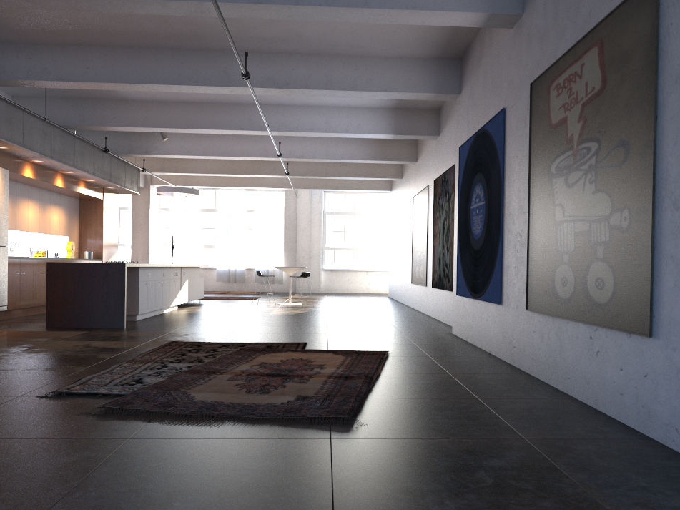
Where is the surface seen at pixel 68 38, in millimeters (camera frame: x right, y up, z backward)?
(-3643, 2903, -8716)

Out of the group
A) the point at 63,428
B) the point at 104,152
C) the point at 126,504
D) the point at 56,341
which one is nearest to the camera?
the point at 126,504

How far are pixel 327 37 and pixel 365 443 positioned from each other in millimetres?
6324

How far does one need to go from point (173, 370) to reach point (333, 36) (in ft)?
16.2

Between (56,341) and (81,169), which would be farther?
(81,169)

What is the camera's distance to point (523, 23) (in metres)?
6.21

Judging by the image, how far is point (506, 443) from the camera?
3429 millimetres

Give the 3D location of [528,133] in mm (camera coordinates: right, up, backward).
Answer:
(1785, 1153, -5986)

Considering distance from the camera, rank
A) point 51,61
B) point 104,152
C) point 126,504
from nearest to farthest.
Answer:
point 126,504 < point 51,61 < point 104,152

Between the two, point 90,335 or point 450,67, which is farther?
point 450,67

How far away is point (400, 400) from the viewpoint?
455cm

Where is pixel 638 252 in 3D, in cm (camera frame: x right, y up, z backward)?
(180, 2, -377)

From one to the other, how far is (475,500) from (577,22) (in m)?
3.82

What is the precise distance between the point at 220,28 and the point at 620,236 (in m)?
6.03

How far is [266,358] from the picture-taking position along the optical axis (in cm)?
630

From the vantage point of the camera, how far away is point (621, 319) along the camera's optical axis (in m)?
3.96

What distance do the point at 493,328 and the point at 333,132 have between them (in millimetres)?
6120

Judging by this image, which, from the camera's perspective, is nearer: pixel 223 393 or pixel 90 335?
pixel 223 393

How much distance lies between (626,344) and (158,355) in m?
4.57

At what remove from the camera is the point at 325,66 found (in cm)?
908

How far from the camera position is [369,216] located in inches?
932

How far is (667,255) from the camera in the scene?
11.4 feet

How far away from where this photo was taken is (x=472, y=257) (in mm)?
8104
